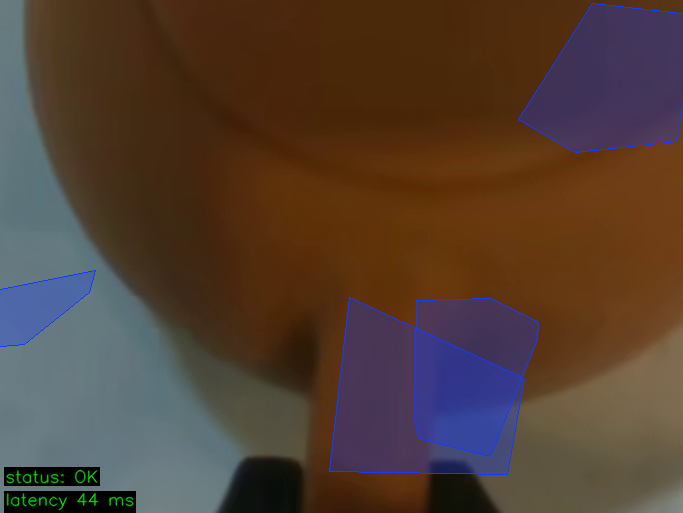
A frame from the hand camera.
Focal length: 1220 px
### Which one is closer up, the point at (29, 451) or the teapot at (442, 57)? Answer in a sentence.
The teapot at (442, 57) is nearer the lens.

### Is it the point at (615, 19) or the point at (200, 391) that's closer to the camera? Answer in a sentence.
The nearer one is the point at (615, 19).

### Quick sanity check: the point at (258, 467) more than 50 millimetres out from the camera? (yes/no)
yes

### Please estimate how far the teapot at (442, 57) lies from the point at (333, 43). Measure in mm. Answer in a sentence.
They're about 10 millimetres apart.

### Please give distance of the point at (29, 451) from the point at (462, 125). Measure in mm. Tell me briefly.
Around 122 millimetres, point to point.

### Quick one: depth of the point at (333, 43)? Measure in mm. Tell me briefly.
About 112 millimetres.

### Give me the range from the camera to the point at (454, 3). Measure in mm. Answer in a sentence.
The point at (454, 3) sits about 112 millimetres away.

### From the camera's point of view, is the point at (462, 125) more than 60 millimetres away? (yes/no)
yes

